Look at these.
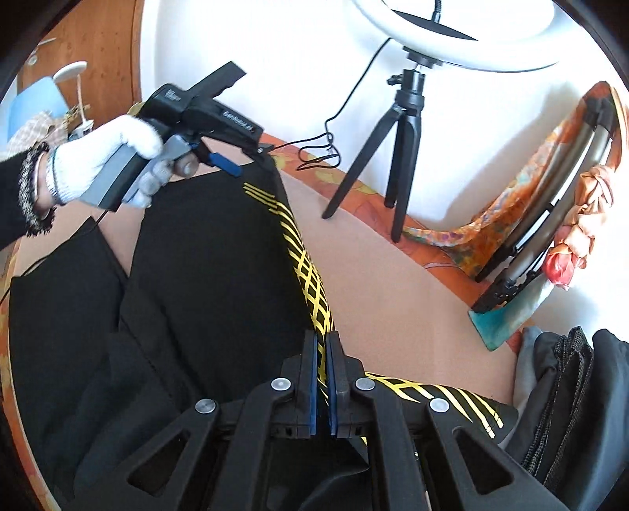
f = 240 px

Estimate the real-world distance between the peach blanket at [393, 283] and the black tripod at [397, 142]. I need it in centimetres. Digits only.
15.7
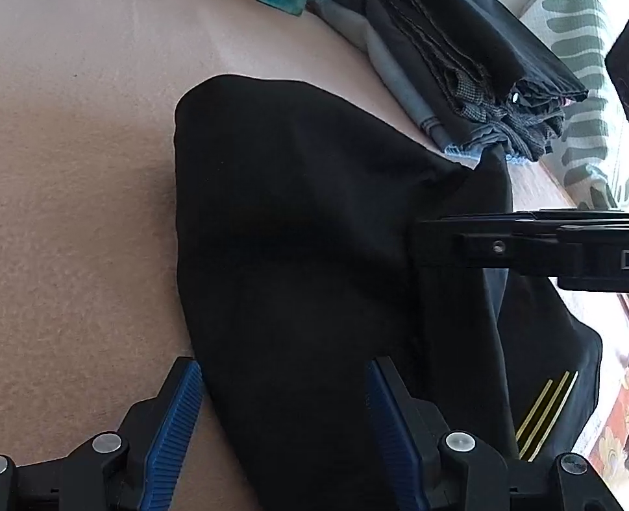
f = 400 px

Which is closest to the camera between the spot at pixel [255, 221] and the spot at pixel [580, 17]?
spot at pixel [255, 221]
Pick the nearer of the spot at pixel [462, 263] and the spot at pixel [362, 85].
spot at pixel [462, 263]
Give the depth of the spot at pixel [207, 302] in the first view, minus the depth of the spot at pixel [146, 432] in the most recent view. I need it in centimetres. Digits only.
12.6
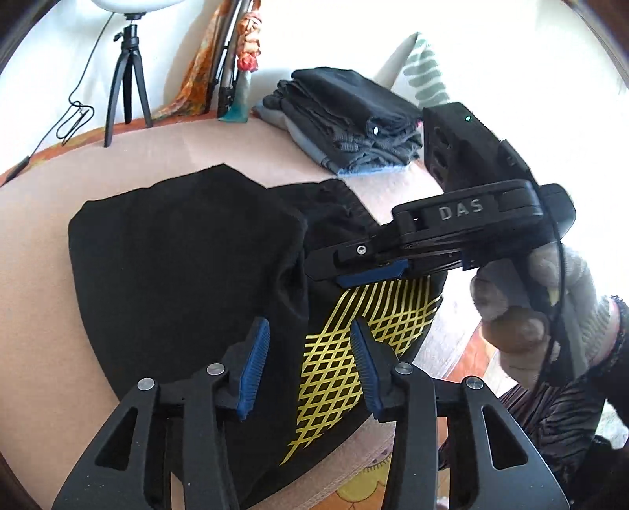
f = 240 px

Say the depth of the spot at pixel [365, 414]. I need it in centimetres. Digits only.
13.4
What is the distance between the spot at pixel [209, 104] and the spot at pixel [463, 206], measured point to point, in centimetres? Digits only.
50.4
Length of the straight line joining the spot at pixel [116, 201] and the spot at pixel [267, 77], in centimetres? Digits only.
44.6
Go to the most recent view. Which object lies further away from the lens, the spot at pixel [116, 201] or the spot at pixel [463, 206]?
spot at pixel [116, 201]
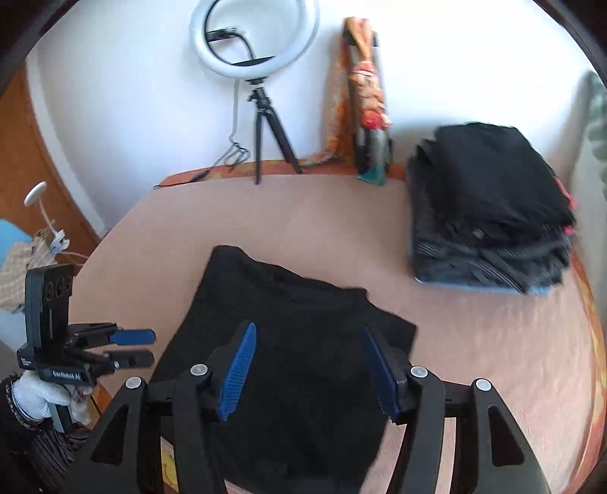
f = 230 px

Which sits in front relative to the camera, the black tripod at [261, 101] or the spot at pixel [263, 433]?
spot at pixel [263, 433]
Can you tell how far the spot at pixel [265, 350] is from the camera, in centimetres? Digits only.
21.8
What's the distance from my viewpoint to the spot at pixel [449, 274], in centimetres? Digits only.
19.5
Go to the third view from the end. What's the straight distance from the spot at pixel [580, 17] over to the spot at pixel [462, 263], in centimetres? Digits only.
74.8
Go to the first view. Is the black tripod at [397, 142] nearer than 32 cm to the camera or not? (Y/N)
Y
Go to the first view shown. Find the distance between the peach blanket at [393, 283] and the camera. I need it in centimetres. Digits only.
24.8
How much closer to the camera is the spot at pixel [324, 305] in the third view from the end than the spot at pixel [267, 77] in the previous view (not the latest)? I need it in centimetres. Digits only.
27.6
